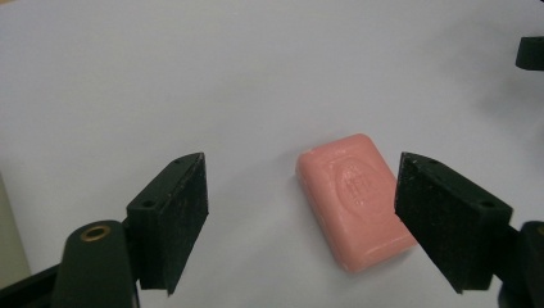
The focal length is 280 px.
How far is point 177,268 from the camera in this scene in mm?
75

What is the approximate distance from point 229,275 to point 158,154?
0.324 ft

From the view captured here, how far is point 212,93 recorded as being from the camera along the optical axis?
23.2 centimetres

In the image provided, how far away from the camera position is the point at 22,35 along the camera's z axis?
25.5 cm

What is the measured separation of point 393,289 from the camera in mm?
166

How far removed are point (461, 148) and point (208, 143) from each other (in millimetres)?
196

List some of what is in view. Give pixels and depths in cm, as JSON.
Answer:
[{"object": "soap", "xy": [356, 195], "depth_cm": 16.5}]

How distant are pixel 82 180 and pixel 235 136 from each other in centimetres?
10.9

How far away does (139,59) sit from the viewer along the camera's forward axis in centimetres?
24.7

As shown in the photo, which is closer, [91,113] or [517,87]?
[91,113]

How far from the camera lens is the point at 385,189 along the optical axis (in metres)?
0.168

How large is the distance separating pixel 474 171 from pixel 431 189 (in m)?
0.164

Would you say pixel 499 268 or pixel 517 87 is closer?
pixel 499 268

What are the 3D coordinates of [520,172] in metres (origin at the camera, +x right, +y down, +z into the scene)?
(0.188, 0.014, 0.209)

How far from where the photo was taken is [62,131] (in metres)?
0.208

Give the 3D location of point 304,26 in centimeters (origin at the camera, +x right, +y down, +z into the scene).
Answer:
(3.3, -12.9, 27.9)

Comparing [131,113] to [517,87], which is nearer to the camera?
[131,113]

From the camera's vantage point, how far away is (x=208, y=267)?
0.167 m
